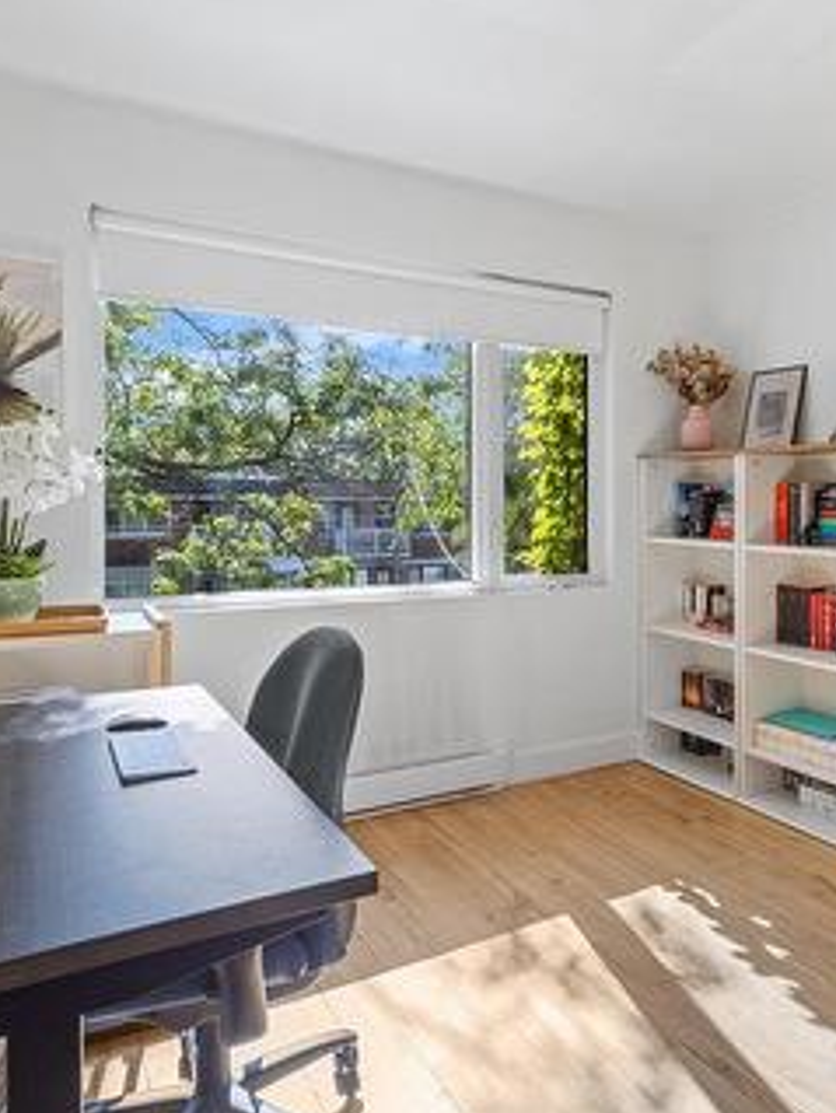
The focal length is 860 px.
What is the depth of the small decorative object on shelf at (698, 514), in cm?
361.5
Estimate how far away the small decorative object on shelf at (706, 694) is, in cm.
369.1
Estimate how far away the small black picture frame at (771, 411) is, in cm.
352.3
